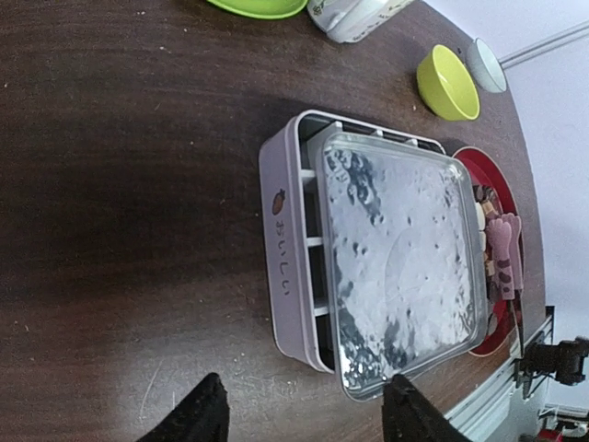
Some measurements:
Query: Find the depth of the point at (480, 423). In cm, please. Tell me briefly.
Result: The z-distance from the camera to the point at (480, 423) is 38.7 centimeters.
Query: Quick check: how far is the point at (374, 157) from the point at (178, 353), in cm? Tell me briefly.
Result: The straight-line distance between the point at (374, 157) and the point at (178, 353) is 20.5 centimeters.
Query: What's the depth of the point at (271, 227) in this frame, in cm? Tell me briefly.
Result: The point at (271, 227) sits 22.6 centimeters from the camera.
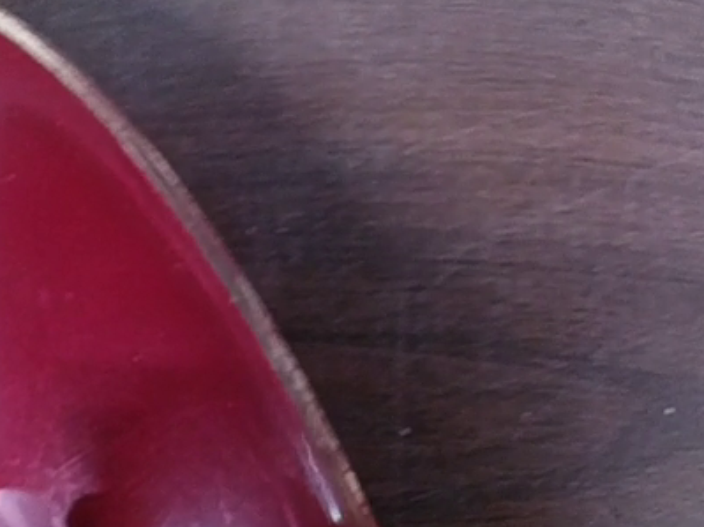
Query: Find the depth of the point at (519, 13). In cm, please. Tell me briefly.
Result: The z-distance from the camera to the point at (519, 13) is 10.2 centimeters.
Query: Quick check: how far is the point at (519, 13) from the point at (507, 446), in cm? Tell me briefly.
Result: The straight-line distance between the point at (519, 13) and the point at (507, 446) is 7.8 centimeters.
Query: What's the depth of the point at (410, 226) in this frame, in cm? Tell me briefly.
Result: The point at (410, 226) sits 10.0 centimeters from the camera.
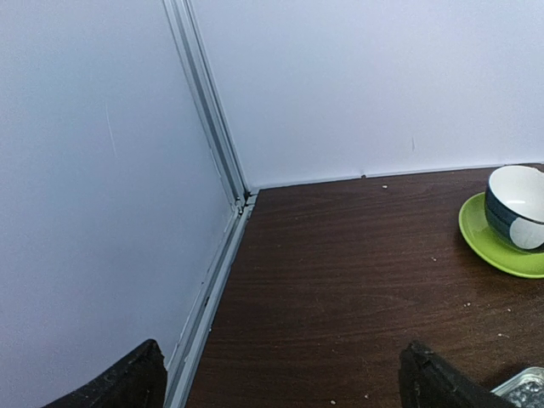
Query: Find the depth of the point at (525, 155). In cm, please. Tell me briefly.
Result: The z-distance from the camera to the point at (525, 155) is 38.6 centimeters.
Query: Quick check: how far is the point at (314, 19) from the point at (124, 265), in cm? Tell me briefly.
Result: The straight-line distance between the point at (314, 19) and the point at (124, 265) is 39.6 centimeters.
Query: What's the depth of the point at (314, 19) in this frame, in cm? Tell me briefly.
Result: The point at (314, 19) sits 34.5 centimeters from the camera.
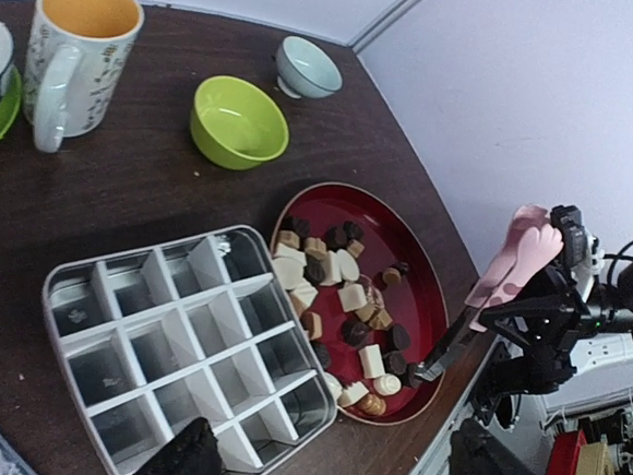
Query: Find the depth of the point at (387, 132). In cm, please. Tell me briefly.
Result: The z-distance from the camera to the point at (387, 132) is 69.0 centimeters.
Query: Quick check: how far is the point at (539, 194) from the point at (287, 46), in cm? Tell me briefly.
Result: The straight-line distance between the point at (539, 194) and the point at (287, 46) is 55.1 centimeters.
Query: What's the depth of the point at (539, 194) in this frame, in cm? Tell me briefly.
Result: The point at (539, 194) sits 64.5 centimeters from the camera.
